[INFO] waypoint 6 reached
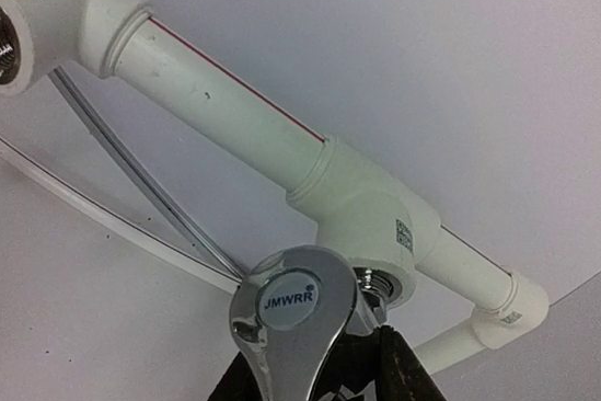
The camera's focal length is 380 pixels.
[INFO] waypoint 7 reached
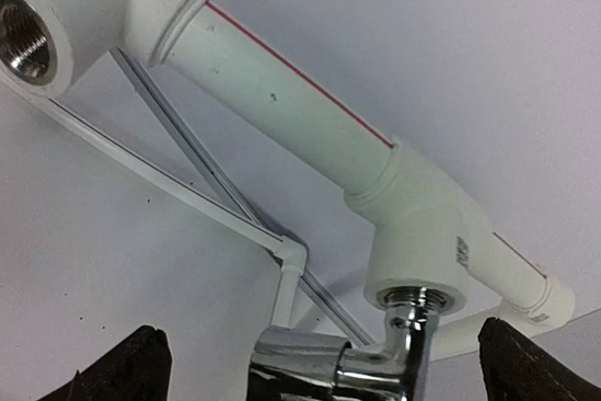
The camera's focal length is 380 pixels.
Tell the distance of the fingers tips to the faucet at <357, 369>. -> 1.5 in
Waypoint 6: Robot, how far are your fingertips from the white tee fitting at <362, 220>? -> 2.1 in
